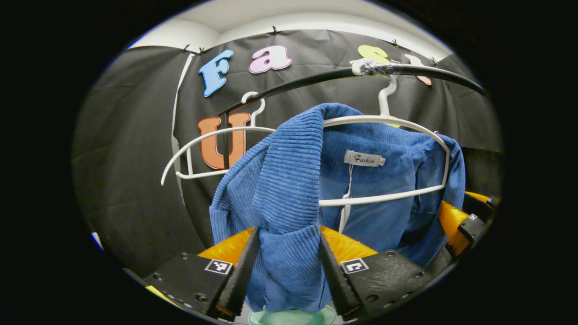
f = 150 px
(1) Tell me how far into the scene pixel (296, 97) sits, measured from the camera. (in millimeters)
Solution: 521
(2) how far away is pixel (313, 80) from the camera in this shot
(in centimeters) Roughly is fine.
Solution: 16
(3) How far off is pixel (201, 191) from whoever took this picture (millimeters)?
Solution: 654
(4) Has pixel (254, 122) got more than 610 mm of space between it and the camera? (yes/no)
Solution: No.
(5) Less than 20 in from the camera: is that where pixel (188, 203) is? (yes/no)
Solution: No.
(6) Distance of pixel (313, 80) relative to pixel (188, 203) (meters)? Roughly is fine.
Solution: 0.92
